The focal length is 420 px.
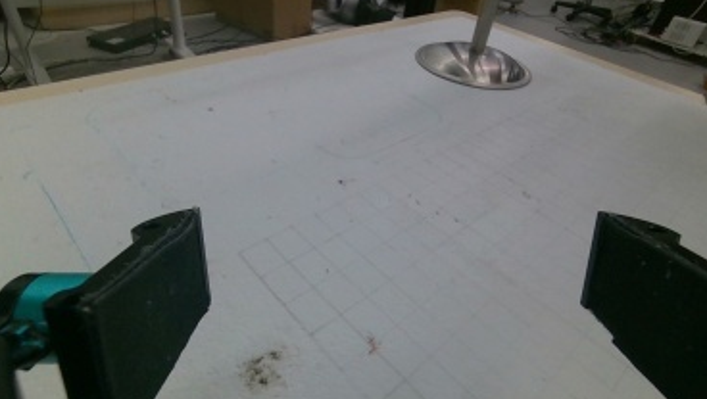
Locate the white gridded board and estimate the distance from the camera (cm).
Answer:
(379, 169), 33.8 cm

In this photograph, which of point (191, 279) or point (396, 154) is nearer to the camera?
point (191, 279)

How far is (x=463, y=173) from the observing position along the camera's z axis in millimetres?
345

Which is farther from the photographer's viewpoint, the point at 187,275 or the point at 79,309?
the point at 187,275

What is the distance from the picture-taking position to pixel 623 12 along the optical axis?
3311 mm

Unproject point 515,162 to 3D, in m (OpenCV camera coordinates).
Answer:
(0.143, -0.033, 0.369)

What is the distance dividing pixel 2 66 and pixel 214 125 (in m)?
1.93

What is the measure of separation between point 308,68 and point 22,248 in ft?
1.10

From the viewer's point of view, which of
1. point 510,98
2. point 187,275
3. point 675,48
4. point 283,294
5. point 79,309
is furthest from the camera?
point 675,48

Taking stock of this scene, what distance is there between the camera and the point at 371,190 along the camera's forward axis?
316mm

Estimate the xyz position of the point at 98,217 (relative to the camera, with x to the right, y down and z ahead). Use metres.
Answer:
(-0.162, 0.012, 0.264)

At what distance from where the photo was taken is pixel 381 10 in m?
2.40

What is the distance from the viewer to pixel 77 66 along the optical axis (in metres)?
1.84

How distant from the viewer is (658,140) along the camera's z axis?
17.14 inches

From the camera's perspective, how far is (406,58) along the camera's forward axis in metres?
0.54

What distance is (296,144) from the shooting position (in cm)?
35.4

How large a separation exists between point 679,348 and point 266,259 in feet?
0.69

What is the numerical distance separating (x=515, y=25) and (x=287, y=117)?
10.486 ft
